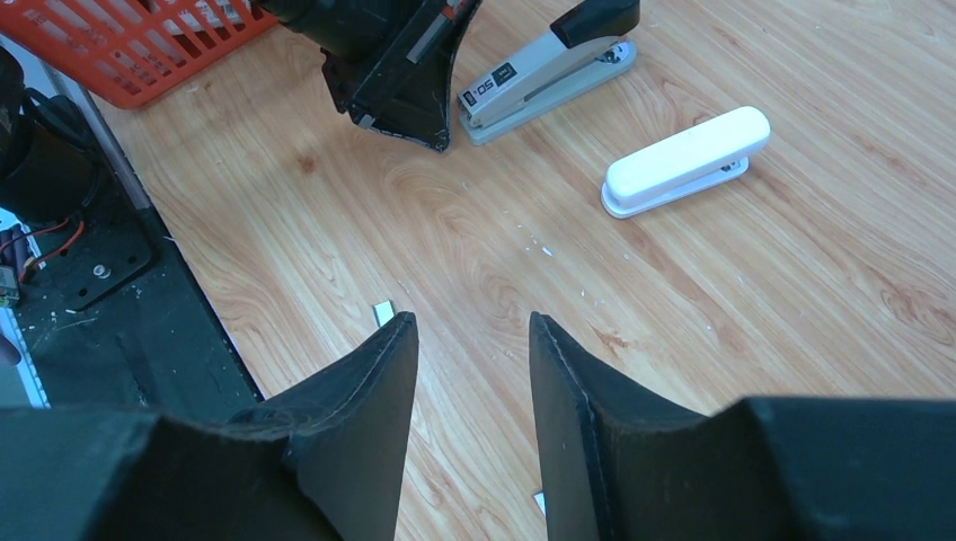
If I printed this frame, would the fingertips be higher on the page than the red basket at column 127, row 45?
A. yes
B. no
B.

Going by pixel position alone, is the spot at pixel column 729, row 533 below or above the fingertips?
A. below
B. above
A.

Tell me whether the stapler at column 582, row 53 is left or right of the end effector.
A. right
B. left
A.

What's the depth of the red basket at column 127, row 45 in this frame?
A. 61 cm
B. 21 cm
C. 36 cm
C.

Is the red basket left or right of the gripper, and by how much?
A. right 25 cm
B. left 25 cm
B.

